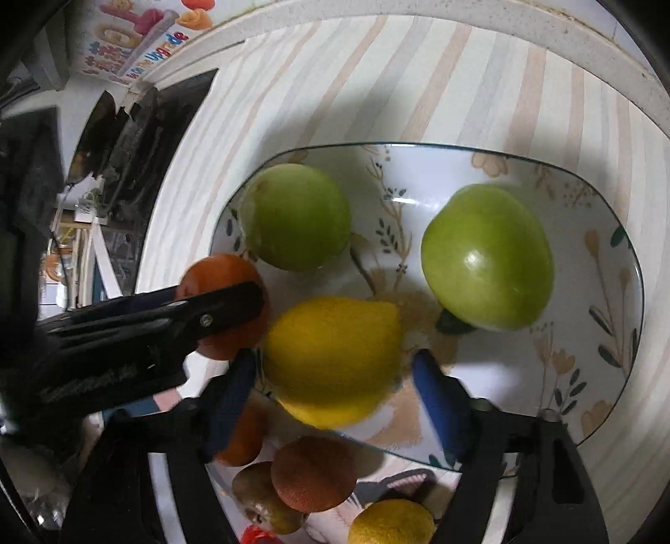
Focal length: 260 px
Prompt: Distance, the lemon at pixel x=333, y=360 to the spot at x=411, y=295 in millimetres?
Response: ~64 millimeters

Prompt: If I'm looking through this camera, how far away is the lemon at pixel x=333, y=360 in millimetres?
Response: ~91 millimeters

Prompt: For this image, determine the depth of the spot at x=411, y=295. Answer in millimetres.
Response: ~134 millimeters

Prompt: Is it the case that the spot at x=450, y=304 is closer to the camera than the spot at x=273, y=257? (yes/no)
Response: yes

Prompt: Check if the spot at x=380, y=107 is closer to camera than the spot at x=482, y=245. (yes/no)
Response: no

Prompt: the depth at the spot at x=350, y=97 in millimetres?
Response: ~158 millimeters

